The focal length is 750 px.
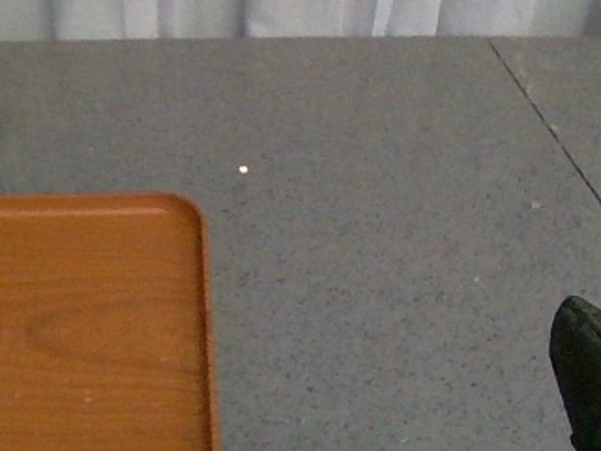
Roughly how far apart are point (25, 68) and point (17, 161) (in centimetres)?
15.2

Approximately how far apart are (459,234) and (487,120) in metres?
0.155

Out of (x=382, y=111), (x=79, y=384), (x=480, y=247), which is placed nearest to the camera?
(x=79, y=384)

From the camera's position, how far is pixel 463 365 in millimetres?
418

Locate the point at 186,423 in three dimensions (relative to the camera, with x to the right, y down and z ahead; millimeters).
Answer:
(-56, 96, 368)

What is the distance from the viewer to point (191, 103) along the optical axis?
23.95 inches

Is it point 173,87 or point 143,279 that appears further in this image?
point 173,87

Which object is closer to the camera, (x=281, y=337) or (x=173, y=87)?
(x=281, y=337)

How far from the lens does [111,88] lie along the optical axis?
0.616 meters

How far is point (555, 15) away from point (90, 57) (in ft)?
1.467

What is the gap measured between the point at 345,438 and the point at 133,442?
101mm

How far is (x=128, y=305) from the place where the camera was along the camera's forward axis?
0.422m

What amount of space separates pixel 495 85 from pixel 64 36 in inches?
15.62

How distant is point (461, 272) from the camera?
1.553ft

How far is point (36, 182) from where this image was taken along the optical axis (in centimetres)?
50.5

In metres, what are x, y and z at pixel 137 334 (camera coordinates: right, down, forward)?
(-0.089, 0.059, 0.407)

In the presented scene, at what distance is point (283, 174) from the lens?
1.761 feet

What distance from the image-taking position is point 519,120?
0.623 meters

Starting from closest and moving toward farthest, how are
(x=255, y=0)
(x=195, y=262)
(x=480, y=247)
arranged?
(x=195, y=262), (x=480, y=247), (x=255, y=0)

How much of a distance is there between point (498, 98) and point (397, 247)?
22.8cm

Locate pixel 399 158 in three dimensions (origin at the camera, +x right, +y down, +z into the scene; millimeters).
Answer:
(71, -51, 564)

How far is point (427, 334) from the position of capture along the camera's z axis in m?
0.432

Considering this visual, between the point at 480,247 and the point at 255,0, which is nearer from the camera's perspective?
the point at 480,247
